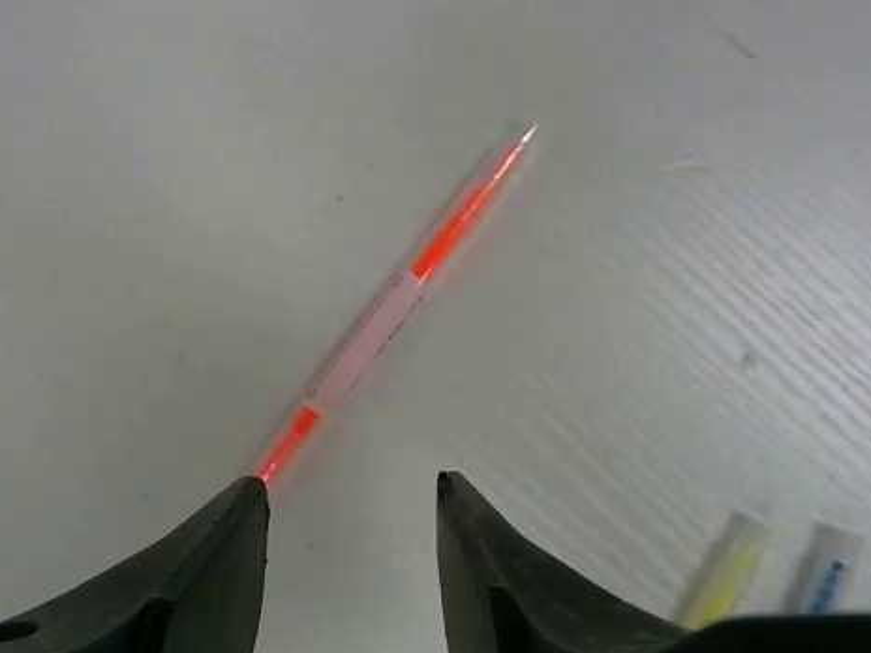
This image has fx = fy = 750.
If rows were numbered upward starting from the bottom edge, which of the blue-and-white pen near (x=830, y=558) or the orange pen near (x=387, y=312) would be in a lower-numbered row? the blue-and-white pen
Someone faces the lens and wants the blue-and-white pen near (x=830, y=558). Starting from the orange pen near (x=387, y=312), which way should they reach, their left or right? left
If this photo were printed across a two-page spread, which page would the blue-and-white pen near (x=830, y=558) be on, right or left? right
